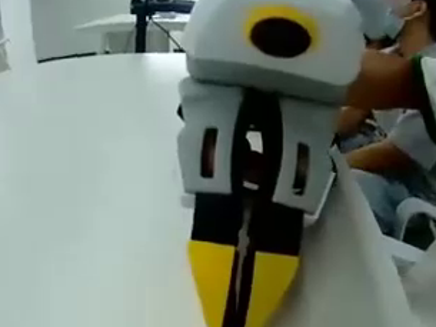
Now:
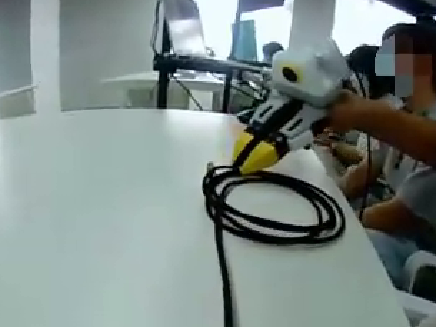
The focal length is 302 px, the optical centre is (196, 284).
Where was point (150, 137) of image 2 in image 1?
[129, 88]
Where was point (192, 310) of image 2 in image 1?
[181, 292]
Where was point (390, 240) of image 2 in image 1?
[381, 181]
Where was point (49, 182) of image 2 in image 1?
[22, 148]
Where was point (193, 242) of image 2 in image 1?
[179, 209]
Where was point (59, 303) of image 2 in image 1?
[43, 293]
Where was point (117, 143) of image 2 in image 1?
[94, 96]
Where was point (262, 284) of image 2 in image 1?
hidden
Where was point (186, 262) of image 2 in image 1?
[172, 234]
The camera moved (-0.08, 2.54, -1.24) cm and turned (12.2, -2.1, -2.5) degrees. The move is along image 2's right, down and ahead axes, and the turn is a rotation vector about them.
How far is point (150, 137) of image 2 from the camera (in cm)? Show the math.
In image 1: (129, 88)
Lens distortion: too large to triangulate
Depth ≈ 45.4 cm
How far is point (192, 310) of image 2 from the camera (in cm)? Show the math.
In image 1: (181, 292)
Lens distortion: small
Corrected for the turn = (181, 292) rotated by (-12.2, 2.1, 2.5) degrees = (190, 357)
Parallax in y = 357 − 310 = 47 px
Pixels from centre = 357 − 284 = 73 px
Depth = (focal length × move down − pixels from centre × move ahead) / parallax = (302 × 2.54 − 73 × (-1.24)) / 47 = (767.08 − (-90.52)) / 47 = 857.6 / 47 = 18.2 cm
